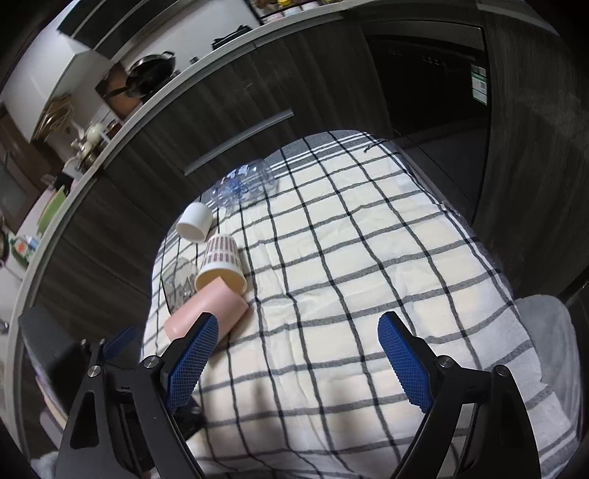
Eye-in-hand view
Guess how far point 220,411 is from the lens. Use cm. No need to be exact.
approx. 23 cm

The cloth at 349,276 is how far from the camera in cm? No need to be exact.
approx. 27 cm

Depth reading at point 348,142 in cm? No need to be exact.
approx. 42 cm

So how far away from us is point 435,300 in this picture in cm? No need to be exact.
approx. 21 cm

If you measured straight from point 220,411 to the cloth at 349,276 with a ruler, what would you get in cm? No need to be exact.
approx. 24 cm

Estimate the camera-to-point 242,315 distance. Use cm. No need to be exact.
approx. 30 cm

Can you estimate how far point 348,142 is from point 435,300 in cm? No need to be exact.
approx. 36 cm

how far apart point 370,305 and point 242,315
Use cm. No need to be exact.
approx. 17 cm

